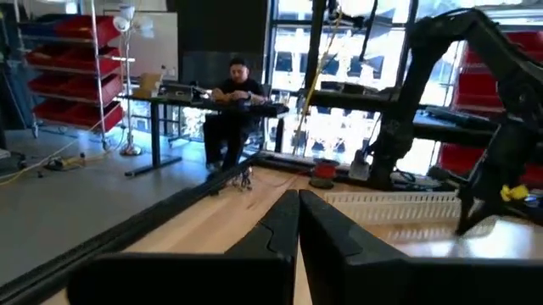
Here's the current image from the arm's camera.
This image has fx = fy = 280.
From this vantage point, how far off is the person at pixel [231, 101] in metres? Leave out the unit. 2.43
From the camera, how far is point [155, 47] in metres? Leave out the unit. 3.56
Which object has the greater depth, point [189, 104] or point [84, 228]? point [189, 104]
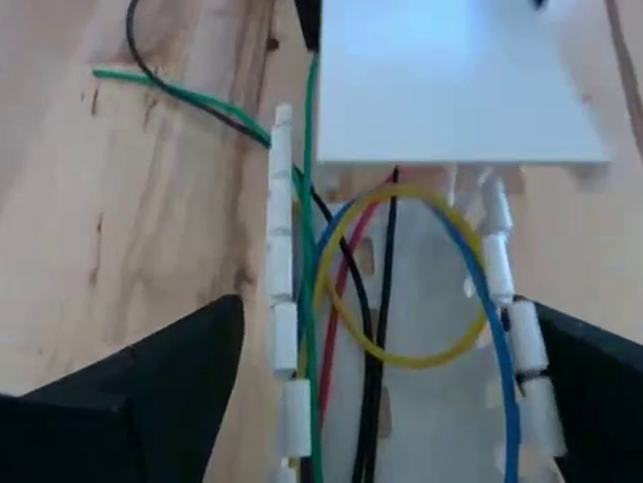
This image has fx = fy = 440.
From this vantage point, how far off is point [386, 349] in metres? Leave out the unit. 0.13
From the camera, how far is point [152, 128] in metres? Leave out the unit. 0.16
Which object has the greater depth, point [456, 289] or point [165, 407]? point [456, 289]
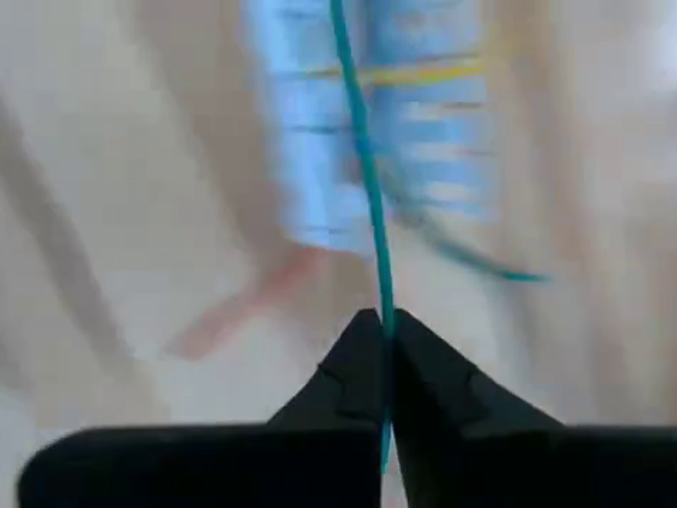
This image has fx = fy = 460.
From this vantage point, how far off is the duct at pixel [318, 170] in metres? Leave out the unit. 0.17
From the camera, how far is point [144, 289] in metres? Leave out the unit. 0.16
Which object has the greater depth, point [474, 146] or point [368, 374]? point [474, 146]
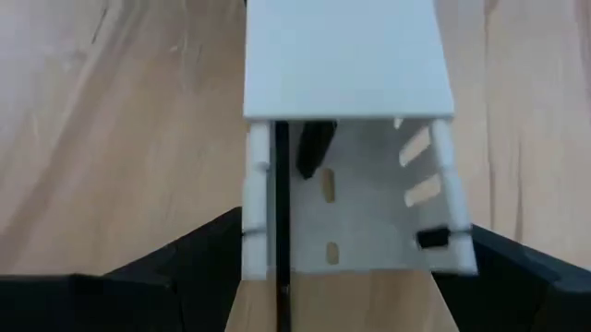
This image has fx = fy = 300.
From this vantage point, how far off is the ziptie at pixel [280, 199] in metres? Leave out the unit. 0.10
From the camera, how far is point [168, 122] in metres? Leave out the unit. 0.12
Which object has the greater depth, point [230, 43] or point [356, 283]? point [230, 43]
